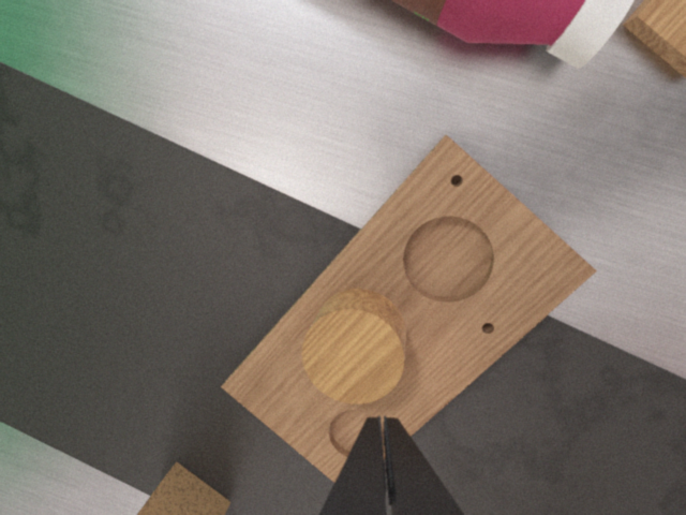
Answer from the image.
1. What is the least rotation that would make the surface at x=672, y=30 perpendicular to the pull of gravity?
0 deg
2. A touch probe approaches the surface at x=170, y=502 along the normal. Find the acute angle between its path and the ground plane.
0 deg
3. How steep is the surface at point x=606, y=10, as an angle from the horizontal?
2 deg
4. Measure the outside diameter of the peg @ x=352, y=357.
0.043 m
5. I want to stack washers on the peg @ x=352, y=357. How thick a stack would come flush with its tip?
0.027 m
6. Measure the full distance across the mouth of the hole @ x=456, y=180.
0.005 m
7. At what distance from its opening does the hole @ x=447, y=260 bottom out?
0.008 m
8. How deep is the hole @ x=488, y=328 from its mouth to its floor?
0.011 m
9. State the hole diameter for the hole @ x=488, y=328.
0.005 m
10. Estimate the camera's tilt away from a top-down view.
17 deg
